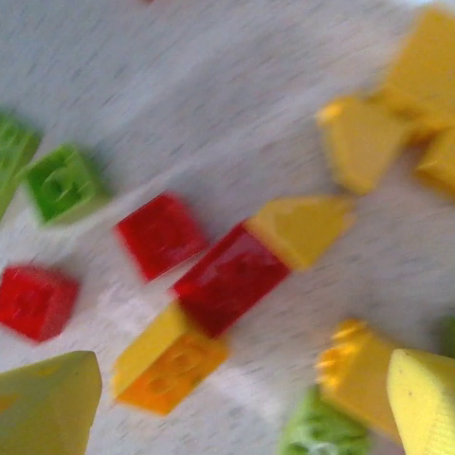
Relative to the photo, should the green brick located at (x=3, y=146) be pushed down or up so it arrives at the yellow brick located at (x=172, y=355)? Down.
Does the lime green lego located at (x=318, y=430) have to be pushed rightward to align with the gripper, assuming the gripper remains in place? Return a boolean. False
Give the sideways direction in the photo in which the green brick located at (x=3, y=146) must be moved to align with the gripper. Right.
